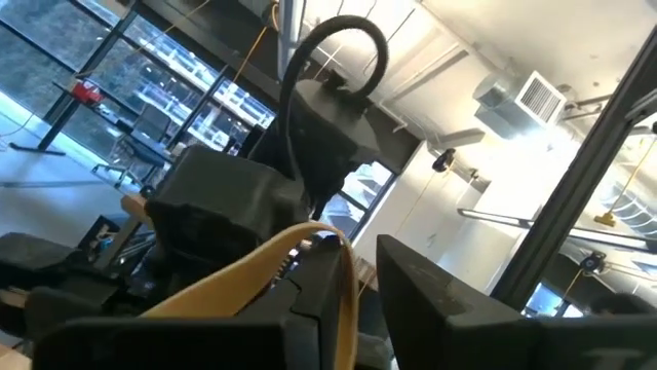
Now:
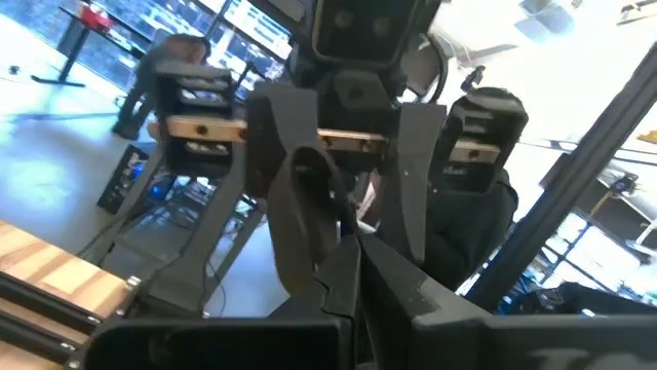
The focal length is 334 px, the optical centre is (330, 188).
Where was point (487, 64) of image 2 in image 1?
[457, 147]
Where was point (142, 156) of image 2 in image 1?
[112, 228]
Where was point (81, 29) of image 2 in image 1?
[71, 101]
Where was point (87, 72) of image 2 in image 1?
[70, 141]
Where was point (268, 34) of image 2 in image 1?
[253, 112]
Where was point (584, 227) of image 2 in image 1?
[561, 304]
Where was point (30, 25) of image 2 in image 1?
[20, 95]
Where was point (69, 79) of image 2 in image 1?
[49, 147]
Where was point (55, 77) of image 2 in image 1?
[35, 145]
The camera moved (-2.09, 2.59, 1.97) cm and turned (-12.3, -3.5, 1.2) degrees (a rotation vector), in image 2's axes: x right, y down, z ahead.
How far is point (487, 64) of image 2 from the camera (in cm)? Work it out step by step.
Match in image 1: (457, 147)
Lens distortion: small
With the camera's turn undone = (457, 147) rotated by (12.3, 3.5, -1.2) degrees = (487, 66)
Parallax in y = 66 - 64 = 2 px, too small to triangulate
Estimated depth: about 392.7 cm
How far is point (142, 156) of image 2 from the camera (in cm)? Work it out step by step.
Match in image 1: (112, 228)
Lens distortion: small
With the camera's turn undone = (112, 228) rotated by (12.3, 3.5, -1.2) degrees = (141, 160)
Parallax in y = 160 - 156 = 4 px, too small to triangulate
Estimated depth: about 218.7 cm
